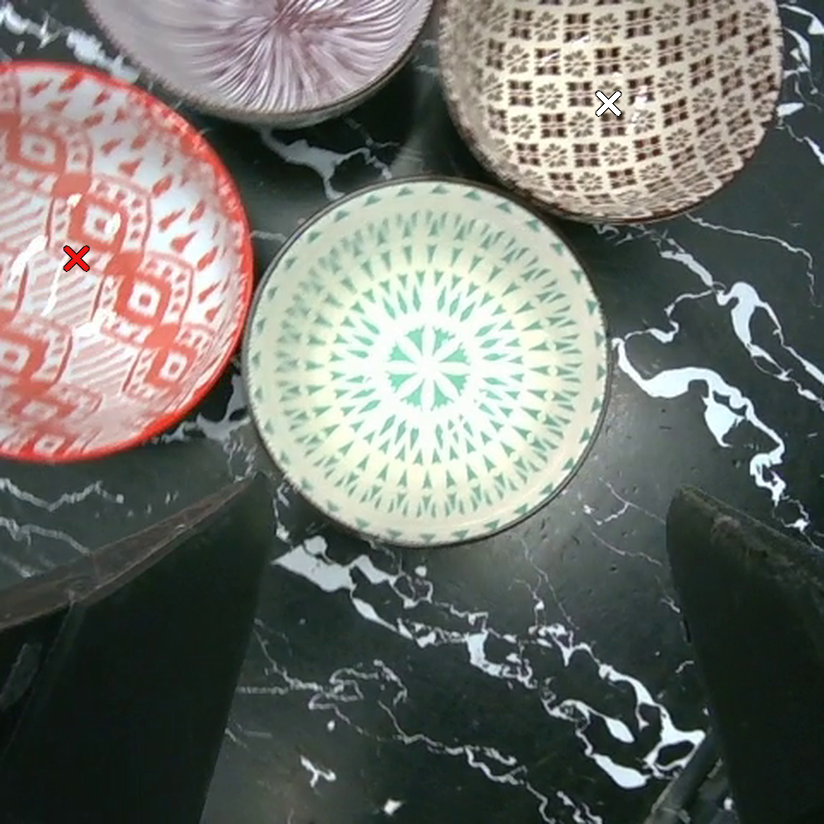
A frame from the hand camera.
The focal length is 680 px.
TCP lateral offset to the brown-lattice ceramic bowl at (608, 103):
Right by 0.053 metres
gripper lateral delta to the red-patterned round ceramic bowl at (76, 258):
Left by 0.145 metres
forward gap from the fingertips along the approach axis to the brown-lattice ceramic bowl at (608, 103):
0.185 metres
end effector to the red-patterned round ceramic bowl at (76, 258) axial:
0.118 metres
